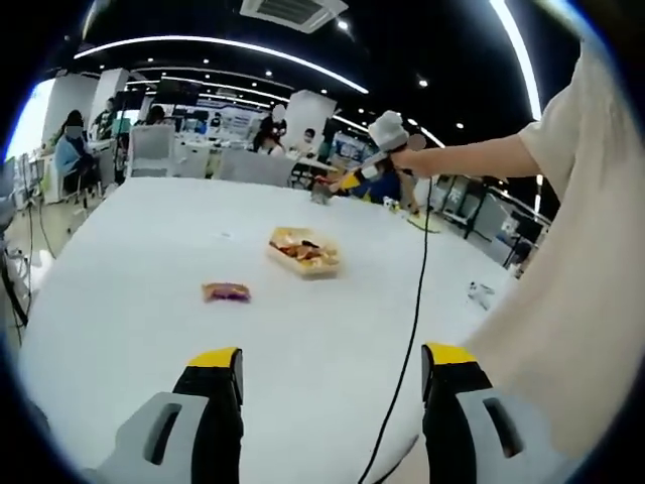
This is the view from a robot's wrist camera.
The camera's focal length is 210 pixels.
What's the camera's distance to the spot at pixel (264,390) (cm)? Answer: I'd say 22.1 centimetres.
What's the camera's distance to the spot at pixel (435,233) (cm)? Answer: I'd say 137.3 centimetres.
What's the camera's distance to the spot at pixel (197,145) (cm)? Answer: I'd say 199.7 centimetres.
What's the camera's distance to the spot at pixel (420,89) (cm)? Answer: I'd say 298.7 centimetres.
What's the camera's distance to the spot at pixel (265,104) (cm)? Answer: I'd say 479.7 centimetres.
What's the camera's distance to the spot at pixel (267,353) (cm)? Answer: I'd say 27.5 centimetres.
